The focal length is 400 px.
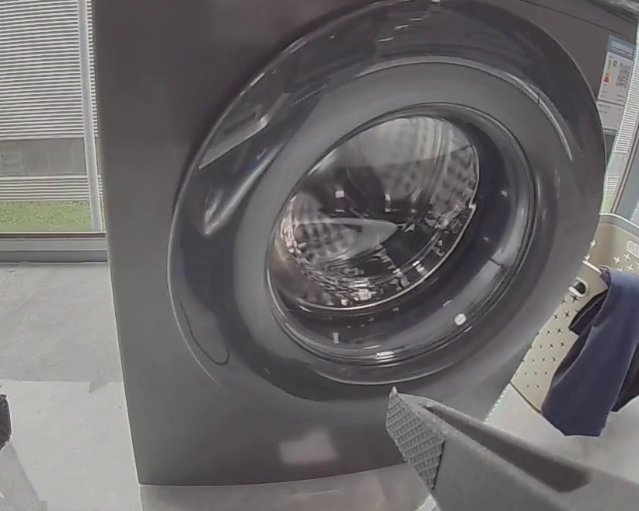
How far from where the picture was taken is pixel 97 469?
0.575 m

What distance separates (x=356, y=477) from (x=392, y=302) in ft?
1.136

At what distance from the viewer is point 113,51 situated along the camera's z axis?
9.77 inches

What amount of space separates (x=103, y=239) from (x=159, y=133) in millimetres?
916

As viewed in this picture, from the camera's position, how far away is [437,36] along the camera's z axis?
0.987 feet

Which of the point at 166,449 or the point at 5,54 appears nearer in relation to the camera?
the point at 166,449

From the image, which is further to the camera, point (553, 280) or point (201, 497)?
point (201, 497)

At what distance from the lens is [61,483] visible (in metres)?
0.530

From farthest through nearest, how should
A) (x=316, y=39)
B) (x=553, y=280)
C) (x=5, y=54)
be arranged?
(x=5, y=54)
(x=553, y=280)
(x=316, y=39)

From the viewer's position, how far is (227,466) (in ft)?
1.887

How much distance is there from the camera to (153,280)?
362 mm

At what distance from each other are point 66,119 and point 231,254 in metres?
0.861

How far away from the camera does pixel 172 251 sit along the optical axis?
31.8 cm

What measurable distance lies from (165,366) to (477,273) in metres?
0.387

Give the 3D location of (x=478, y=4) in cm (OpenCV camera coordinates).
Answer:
(14.5, -20.0, 30.5)

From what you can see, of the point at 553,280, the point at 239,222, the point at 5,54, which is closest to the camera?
the point at 239,222

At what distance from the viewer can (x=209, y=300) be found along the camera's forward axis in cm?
35.8

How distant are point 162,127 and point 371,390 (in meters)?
0.410

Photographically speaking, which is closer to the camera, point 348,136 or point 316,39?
point 316,39

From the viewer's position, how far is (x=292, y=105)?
29.0cm

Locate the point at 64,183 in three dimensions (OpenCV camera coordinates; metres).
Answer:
(-0.704, -0.192, 0.968)

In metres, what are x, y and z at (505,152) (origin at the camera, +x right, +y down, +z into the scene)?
(0.195, -0.099, 0.410)

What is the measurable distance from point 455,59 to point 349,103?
0.335 ft
